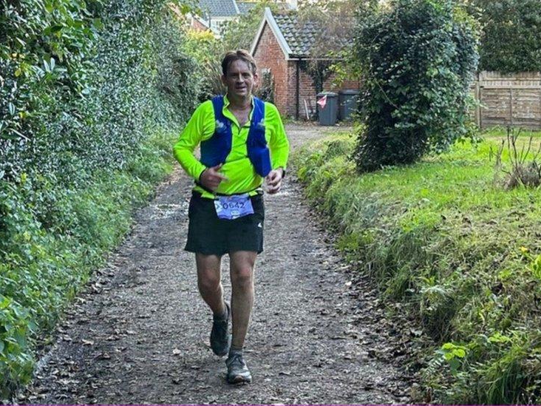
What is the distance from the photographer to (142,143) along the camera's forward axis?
61.3 feet

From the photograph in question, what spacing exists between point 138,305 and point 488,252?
3220 millimetres

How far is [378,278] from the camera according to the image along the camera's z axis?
8803 millimetres

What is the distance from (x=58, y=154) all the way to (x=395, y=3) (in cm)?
681

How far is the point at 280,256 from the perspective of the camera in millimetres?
10784

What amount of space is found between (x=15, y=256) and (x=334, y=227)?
5.44 metres

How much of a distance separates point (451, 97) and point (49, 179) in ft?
23.4

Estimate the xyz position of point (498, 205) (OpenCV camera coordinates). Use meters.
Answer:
(2.26, 0.03, 9.30)

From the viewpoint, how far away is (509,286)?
6228 millimetres

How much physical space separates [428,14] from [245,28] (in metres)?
40.9

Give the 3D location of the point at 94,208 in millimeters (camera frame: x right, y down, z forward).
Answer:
(-2085, 62, 11068)

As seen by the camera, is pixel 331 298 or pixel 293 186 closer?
pixel 331 298

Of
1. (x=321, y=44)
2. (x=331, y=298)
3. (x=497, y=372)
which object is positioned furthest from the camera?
(x=321, y=44)

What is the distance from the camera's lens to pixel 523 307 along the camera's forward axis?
230 inches

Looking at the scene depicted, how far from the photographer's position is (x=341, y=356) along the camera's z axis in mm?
6753

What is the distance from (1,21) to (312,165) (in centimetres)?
1104

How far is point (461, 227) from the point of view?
8.29 m

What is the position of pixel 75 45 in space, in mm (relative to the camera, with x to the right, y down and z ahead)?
(-1864, -1507, 8915)

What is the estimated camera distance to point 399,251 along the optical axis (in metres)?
8.59

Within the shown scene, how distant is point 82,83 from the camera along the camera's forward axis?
9.94 metres

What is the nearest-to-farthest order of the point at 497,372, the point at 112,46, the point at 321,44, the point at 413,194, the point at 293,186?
the point at 497,372, the point at 413,194, the point at 112,46, the point at 293,186, the point at 321,44

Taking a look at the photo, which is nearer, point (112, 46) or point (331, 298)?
point (331, 298)

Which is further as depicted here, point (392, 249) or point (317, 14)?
point (317, 14)
